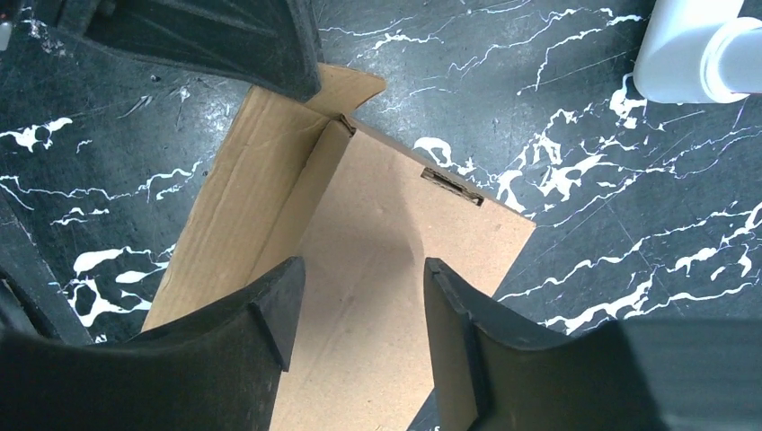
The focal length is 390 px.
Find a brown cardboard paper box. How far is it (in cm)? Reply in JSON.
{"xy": [318, 192], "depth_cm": 15.3}
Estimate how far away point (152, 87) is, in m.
0.179
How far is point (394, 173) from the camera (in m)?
0.151
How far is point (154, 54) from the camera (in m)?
0.114
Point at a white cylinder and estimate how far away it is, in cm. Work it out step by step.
Location: (741, 54)
Opposite edges: (740, 33), (740, 92)
Span in the image = 92 - 33 = 59 px
Real span ≈ 2.3 cm
Depth = focal length × real span / span in the image = 390 × 2.3 / 59 = 15.2 cm
